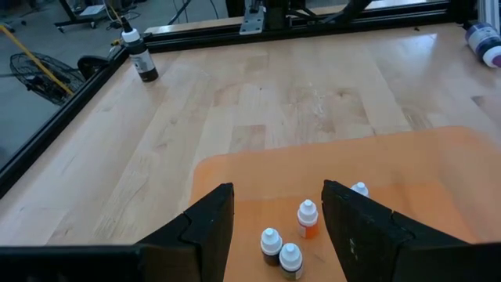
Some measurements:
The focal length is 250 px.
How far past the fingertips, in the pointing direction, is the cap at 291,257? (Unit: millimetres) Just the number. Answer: 55
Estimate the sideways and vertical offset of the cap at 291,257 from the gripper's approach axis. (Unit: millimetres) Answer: 19 to the right and 92 down
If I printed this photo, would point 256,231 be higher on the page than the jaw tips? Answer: no
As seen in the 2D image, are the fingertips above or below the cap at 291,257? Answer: above
